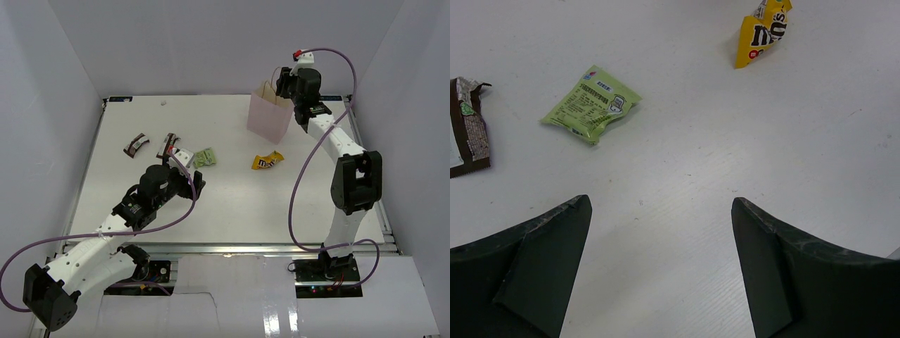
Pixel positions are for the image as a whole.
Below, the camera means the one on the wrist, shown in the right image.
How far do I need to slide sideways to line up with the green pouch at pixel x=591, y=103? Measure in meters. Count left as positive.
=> 0.096
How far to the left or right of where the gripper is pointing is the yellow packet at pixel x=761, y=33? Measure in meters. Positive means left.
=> -0.121
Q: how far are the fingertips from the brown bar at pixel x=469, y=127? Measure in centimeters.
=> 29.7
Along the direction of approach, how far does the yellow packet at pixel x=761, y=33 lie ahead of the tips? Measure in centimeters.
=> 27.7
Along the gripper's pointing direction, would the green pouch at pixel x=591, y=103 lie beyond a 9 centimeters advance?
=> Yep
